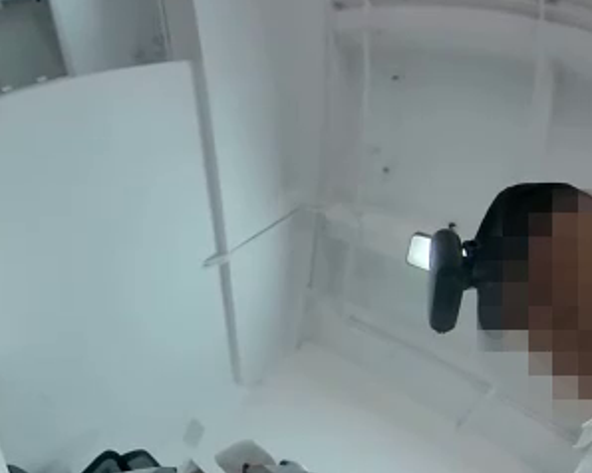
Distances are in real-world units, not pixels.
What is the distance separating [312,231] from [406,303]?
92.9 centimetres

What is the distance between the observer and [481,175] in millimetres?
1973

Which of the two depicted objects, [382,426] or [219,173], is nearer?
[219,173]

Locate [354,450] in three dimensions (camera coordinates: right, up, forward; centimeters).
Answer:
(56.1, -165.7, 205.5)

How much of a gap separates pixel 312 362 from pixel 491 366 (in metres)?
1.518

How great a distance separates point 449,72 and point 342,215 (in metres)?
1.196

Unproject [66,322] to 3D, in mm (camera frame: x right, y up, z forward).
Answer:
(-972, -332, 998)

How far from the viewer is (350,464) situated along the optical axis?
1.962 metres

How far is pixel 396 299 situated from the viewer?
2397 mm

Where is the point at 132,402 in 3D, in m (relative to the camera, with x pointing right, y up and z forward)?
(-0.933, -0.950, 1.377)

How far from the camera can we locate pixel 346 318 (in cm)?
263.3

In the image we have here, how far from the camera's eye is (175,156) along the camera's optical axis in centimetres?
134.3

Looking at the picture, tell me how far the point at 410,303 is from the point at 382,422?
103.5 cm

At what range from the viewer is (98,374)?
1166mm

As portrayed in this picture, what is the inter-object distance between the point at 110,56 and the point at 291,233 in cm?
222.1

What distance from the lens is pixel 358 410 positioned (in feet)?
7.654

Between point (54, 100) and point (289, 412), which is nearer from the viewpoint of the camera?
point (54, 100)

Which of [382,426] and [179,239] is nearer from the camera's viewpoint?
[179,239]

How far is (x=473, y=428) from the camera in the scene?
88.46 inches

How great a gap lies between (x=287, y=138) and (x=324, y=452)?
2.314 metres

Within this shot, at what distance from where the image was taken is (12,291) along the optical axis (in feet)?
2.594
